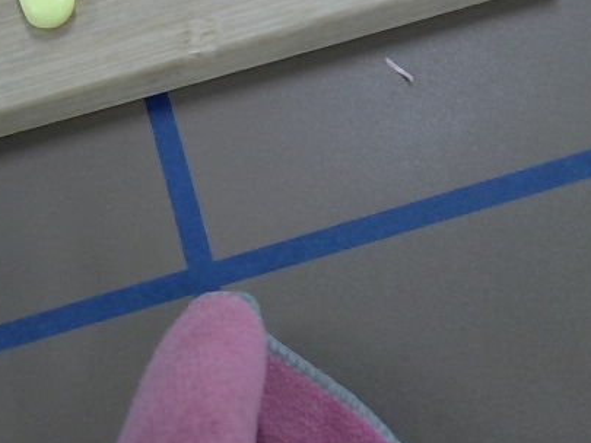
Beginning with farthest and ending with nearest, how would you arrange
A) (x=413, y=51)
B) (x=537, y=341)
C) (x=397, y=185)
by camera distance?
1. (x=413, y=51)
2. (x=397, y=185)
3. (x=537, y=341)

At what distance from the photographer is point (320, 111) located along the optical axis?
0.266 m

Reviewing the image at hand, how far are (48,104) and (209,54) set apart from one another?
0.067 meters

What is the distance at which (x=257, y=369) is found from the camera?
0.577ft

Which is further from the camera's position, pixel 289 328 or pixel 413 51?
pixel 413 51

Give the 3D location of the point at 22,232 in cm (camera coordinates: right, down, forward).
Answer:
(-10.7, 0.4, 25.7)

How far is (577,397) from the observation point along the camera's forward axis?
221 mm

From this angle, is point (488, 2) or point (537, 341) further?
point (488, 2)

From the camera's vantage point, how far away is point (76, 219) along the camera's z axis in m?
0.258

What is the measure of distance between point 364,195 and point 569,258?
7.2 cm

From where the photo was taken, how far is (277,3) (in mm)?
267

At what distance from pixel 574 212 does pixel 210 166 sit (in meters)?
0.131

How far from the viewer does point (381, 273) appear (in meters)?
0.240

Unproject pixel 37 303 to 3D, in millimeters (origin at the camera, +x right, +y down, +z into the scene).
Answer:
(-97, 31, 246)

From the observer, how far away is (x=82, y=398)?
0.232m

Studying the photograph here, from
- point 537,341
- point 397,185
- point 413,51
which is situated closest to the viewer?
point 537,341

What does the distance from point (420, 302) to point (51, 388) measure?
5.25 inches

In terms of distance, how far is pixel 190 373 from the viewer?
16.3 centimetres

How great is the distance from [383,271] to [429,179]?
1.54 inches

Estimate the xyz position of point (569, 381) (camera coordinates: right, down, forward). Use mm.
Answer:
(87, 51, 223)

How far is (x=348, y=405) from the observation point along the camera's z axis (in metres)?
0.219

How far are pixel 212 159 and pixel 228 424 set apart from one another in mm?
133
